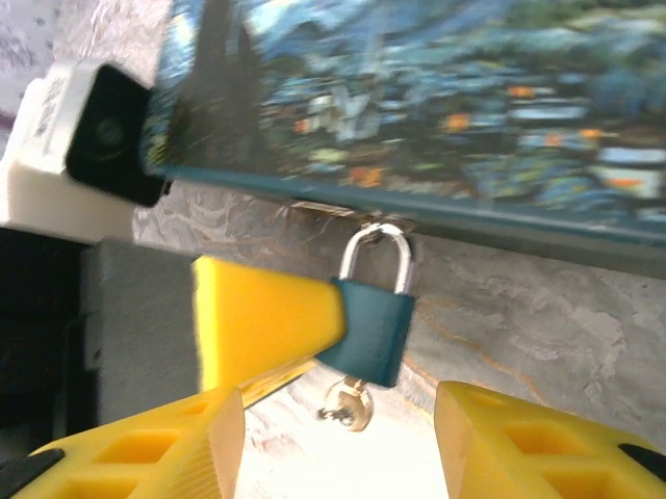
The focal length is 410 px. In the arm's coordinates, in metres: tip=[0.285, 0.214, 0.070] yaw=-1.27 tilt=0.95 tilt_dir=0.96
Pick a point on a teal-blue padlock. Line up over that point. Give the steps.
Teal-blue padlock: at (368, 353)
Going straight down, the gripper lands at: (369, 399)
Error right in the picture ≈ 0.001 m
Error up in the picture ≈ 0.010 m
Picture right, in the arm's axes = (cos(yaw), sin(yaw)) = (cos(-1.27), sin(-1.27)) = (0.296, -0.955)
Picture up, in the arm's axes = (-sin(yaw), cos(yaw)) = (0.955, 0.296)
Move = error right × picture right + error up × picture up = 0.001 × (0.296, -0.955) + 0.010 × (0.955, 0.296) = (0.010, 0.002) m
Target = tip + move = (0.285, 0.214) + (0.010, 0.002) = (0.295, 0.216) m
Length of the move = √(0.010² + 0.002²) = 0.010 m
Lined up before the move (within 0.02 m)? 0.010 < 0.02, so yes
